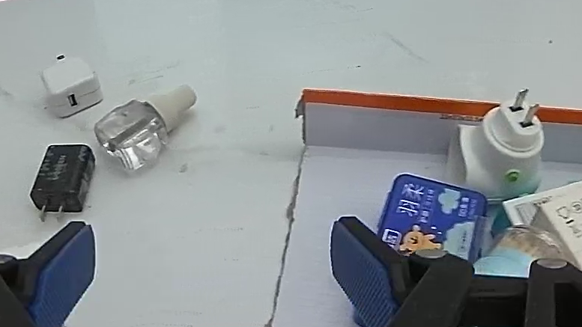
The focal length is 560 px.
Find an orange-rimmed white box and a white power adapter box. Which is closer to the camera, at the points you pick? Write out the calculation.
Orange-rimmed white box: pixel (359, 138), depth: about 36.5 cm
White power adapter box: pixel (73, 87), depth: about 42.6 cm
Depths: 36.5 < 42.6
Closer: orange-rimmed white box
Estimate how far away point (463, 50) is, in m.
0.441
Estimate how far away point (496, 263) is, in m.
0.222
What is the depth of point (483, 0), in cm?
49.0
